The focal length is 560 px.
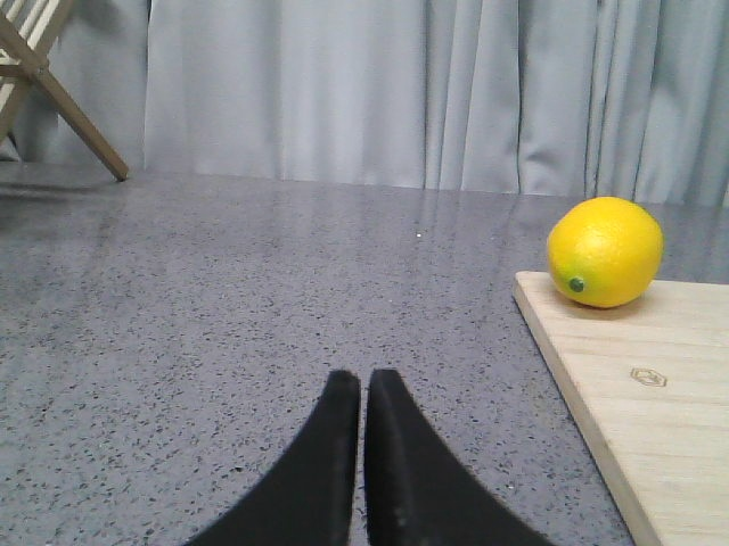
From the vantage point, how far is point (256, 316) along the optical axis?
14.53 inches

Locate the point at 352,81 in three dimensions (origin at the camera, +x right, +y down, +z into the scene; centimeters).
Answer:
(-1.6, -21.1, 70.2)

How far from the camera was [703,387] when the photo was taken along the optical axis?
284mm

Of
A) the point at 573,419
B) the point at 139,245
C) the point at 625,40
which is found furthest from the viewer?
the point at 625,40

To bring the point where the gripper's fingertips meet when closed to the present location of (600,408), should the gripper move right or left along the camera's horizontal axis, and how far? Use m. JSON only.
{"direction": "right", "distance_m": 0.109}

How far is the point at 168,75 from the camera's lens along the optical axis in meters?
0.693

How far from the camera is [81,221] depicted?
53.7 cm

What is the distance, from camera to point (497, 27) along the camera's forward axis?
0.657 meters

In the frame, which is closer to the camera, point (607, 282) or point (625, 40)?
point (607, 282)

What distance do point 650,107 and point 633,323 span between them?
1.505 ft

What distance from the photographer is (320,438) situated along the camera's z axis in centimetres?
8.5

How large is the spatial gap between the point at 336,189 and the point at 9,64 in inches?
14.02

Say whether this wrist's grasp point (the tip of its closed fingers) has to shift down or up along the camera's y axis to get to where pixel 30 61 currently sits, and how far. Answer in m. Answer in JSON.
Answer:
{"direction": "up", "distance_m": 0.200}

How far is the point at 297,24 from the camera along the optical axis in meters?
0.703

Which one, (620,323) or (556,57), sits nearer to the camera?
(620,323)

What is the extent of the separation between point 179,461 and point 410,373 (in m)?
0.129

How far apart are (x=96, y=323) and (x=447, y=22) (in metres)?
0.523

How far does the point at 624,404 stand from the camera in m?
0.267

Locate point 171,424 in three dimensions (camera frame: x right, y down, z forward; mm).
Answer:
(-90, 81, 264)

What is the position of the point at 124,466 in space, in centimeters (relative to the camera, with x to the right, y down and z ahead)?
(-10.1, 9.1, 23.7)

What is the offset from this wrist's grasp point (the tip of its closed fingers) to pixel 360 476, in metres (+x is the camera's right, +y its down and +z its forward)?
(-0.002, 0.060, 0.115)

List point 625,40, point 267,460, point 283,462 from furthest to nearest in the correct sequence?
point 625,40
point 267,460
point 283,462

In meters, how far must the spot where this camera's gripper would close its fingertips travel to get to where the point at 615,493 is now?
0.165

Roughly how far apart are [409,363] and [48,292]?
254 millimetres

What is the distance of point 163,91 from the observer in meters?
0.702

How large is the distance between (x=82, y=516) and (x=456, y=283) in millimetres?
294

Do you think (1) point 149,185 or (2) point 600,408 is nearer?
(2) point 600,408
